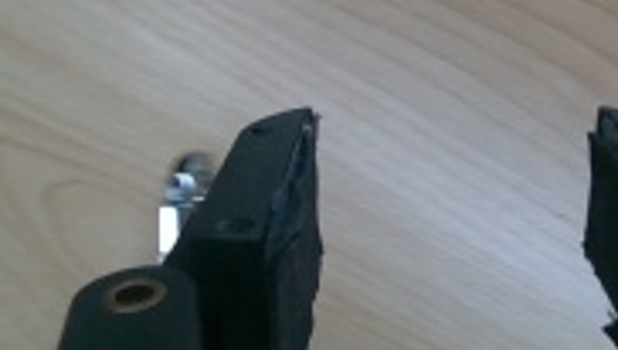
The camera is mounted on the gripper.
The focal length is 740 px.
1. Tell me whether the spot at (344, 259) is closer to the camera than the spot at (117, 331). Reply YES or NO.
NO
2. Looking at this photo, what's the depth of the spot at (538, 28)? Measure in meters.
Somewhere near 0.216 metres.
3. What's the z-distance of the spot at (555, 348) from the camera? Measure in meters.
Somewhere near 0.183 metres.
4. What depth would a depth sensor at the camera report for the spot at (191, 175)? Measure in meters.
Its depth is about 0.208 metres.
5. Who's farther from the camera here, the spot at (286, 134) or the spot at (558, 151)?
Looks like the spot at (558, 151).
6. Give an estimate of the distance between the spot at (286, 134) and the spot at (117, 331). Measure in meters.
Looks like 0.038 metres.
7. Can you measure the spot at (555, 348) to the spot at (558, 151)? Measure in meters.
Straight line: 0.054 metres.
